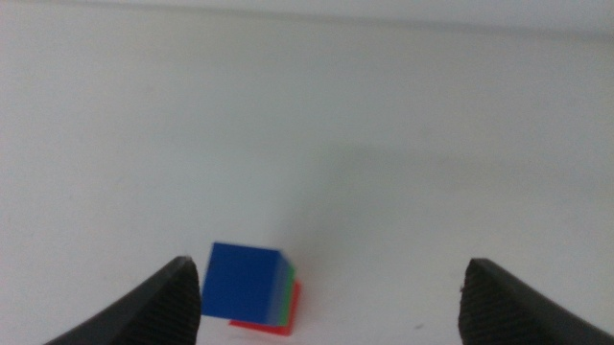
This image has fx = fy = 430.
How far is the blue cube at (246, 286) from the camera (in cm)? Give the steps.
Physical size ≈ 5.0 cm
Opposite edges: (241, 320), (252, 247)
Size in the image = √((252 − 241)² + (320 − 247)²) = 74 px
Distance = focal length × physical size ÷ size in the image = 430 × 5.0 ÷ 74 = 29.1 cm
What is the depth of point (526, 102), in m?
0.499
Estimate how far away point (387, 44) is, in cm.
54.8
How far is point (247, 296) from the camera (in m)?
0.305
